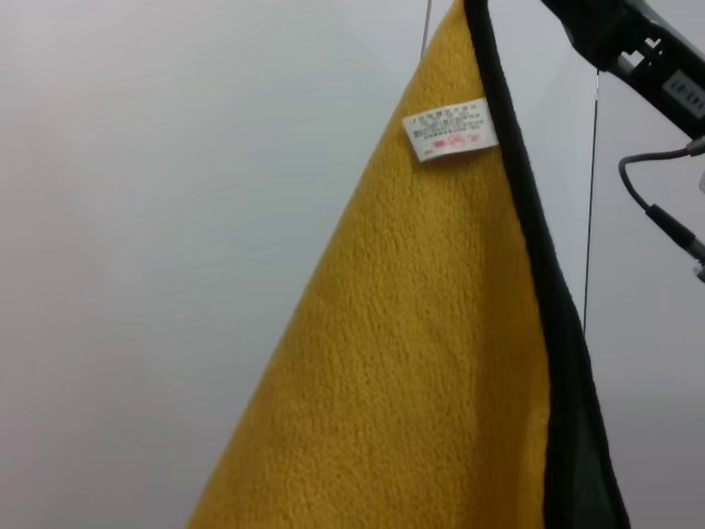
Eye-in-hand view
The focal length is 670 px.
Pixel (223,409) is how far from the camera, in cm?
Depth: 51 centimeters.

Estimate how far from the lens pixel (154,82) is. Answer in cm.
About 49 centimeters.

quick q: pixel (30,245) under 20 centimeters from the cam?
Nope.

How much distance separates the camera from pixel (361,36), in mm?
It's roughly 633 millimeters from the lens.

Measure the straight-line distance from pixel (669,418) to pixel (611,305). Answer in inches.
My estimate is 6 inches.

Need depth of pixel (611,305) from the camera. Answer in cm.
It's roughly 85 centimeters from the lens.

